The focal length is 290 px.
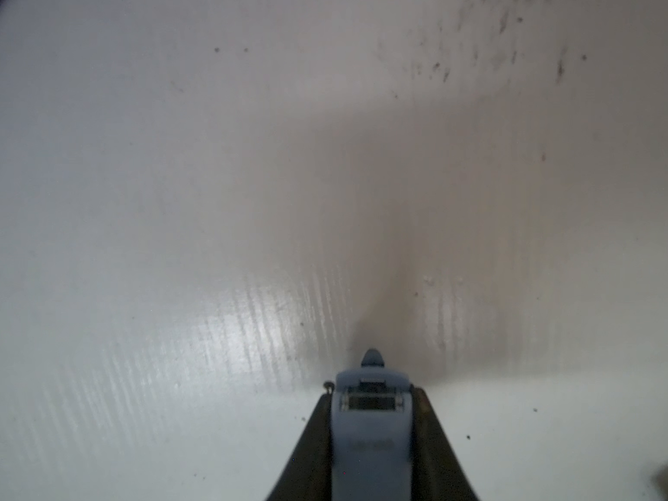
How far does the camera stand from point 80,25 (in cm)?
9.0

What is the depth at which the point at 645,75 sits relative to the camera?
0.278 feet

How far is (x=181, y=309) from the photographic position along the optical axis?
0.108m

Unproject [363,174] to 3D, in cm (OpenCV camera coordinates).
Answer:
(1.0, -2.4, 9.6)

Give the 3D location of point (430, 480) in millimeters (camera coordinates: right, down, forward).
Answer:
(22, 48, 64)

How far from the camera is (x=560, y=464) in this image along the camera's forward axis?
0.118 meters

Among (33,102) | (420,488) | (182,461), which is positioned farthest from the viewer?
(182,461)

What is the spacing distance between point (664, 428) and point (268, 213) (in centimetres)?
18.3

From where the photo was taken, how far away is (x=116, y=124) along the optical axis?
95 mm

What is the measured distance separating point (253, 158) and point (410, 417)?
0.085 m

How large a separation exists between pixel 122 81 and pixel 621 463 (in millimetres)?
232

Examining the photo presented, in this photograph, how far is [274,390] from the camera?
116 millimetres

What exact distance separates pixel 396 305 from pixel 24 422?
141 millimetres

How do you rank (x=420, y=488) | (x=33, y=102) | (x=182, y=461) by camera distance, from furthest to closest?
(x=182, y=461), (x=33, y=102), (x=420, y=488)

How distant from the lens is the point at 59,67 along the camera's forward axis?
0.303 feet

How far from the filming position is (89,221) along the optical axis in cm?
10.2

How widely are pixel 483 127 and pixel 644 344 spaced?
106 millimetres

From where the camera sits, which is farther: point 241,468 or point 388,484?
point 241,468

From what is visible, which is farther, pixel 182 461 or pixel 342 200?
pixel 182 461

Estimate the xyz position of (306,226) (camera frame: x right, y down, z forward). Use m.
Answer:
(-0.009, -0.008, 0.101)

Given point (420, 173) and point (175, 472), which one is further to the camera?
point (175, 472)

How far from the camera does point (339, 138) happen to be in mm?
94
